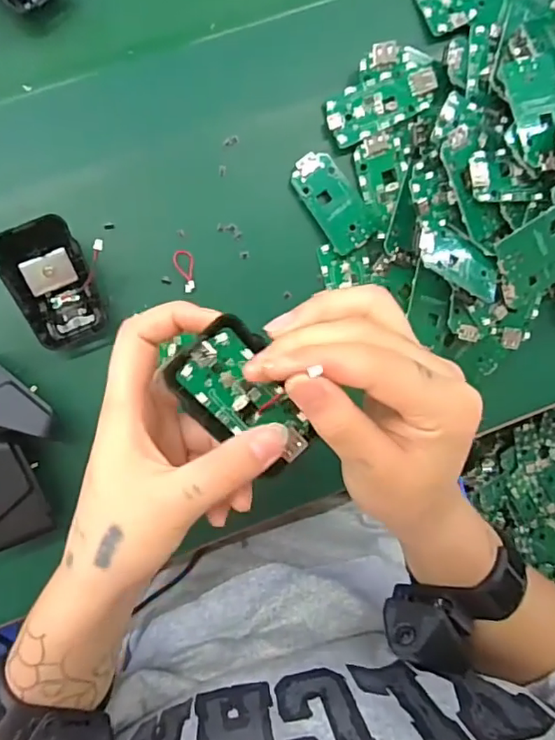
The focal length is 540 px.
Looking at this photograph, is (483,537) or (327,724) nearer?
(327,724)

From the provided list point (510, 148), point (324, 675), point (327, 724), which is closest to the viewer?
point (327, 724)

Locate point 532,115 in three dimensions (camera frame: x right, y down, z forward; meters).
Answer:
(0.144, -0.143, 0.323)

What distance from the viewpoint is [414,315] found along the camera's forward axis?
35.0 centimetres

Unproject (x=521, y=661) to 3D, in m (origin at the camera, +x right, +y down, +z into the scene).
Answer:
(0.150, 0.182, 0.333)

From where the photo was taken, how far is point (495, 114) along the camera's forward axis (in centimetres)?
34.5

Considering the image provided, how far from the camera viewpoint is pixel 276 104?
1.138ft

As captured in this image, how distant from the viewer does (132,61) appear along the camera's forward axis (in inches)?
13.32

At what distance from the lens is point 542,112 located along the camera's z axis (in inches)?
12.76

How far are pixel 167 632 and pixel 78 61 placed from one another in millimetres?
380

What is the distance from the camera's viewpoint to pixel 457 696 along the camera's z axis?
26.6 centimetres

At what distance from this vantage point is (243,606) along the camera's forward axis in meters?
0.37

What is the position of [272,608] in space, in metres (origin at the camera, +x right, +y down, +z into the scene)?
(-0.004, 0.167, 0.366)

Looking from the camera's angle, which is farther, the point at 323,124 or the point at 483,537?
the point at 323,124

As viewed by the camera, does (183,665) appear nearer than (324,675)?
No

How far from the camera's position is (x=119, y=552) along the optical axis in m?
0.22

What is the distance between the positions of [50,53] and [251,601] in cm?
38.0

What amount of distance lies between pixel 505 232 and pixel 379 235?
7.5 cm

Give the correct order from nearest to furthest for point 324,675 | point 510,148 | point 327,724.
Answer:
point 327,724 → point 324,675 → point 510,148

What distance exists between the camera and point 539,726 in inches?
9.82

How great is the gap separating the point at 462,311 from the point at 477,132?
104mm

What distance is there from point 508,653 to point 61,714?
266mm

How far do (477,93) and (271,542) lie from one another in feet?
1.11
